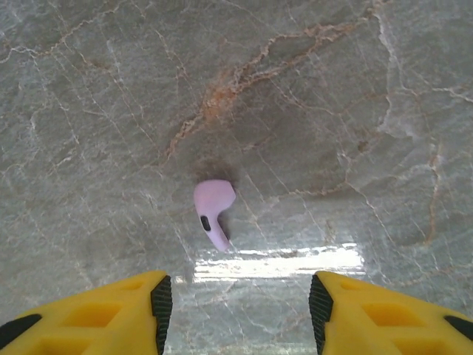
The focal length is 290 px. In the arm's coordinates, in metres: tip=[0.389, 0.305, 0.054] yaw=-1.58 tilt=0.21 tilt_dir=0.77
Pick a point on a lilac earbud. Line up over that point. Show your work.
Lilac earbud: pixel (213, 203)
Going straight down, the gripper lands at: (252, 233)
Offset right in the picture ≈ -0.013 m
Offset up in the picture ≈ 0.019 m
Picture right, in the arm's axes = (cos(yaw), sin(yaw)) = (cos(-1.58), sin(-1.58)) = (-0.009, -1.000)
Picture up, in the arm's axes = (-sin(yaw), cos(yaw)) = (1.000, -0.009)
Move = offset right × picture right + offset up × picture up = -0.013 × (-0.009, -1.000) + 0.019 × (1.000, -0.009) = (0.019, 0.013) m
Target = tip + move = (0.389, 0.305) + (0.019, 0.013) = (0.408, 0.318) m
Distance to move = √(0.019² + 0.013²) = 0.023 m
Lined up already (within 0.02 m)? 0.023 ≥ 0.02, so no
